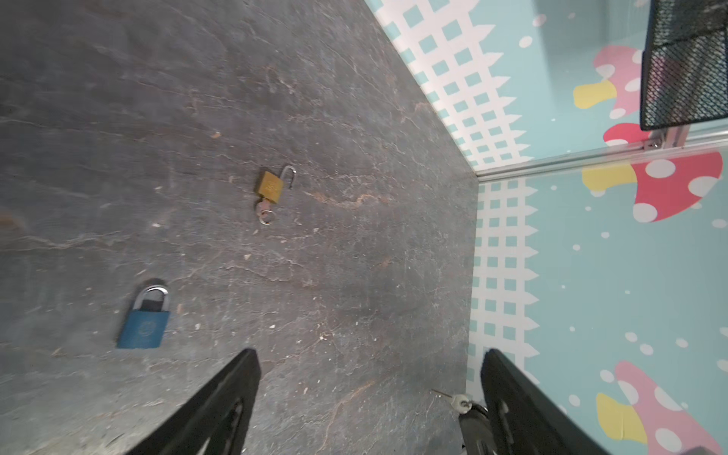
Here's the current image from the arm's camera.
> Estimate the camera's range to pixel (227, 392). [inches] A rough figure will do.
The camera sees pixel (227, 392) at a depth of 3 in.
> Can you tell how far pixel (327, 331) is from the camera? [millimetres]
In camera coordinates, pixel (327, 331) has a depth of 327 mm.
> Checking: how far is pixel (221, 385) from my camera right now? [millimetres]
The z-distance from the camera to pixel (221, 385) is 73 mm.
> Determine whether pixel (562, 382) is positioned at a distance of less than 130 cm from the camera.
Yes.
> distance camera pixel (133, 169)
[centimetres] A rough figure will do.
In camera coordinates, pixel (133, 169) has a depth of 19 cm.
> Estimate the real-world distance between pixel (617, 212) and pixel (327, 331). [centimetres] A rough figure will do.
Measured in 3D, the distance from pixel (617, 212) to pixel (327, 331) is 75 cm.
